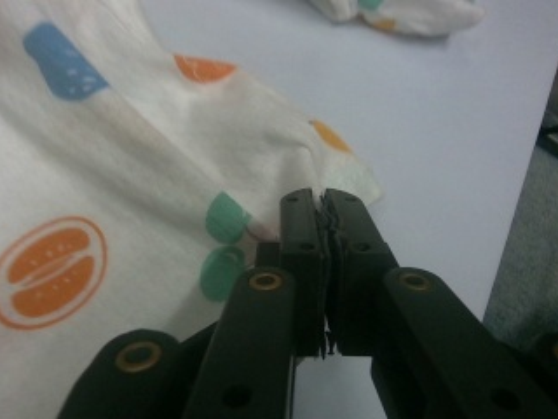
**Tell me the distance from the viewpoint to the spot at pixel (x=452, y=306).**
About 2.5 in.

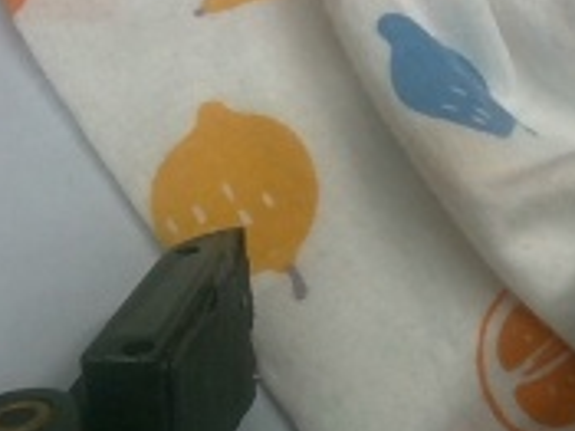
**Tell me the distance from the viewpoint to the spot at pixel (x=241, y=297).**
About 3.6 in.

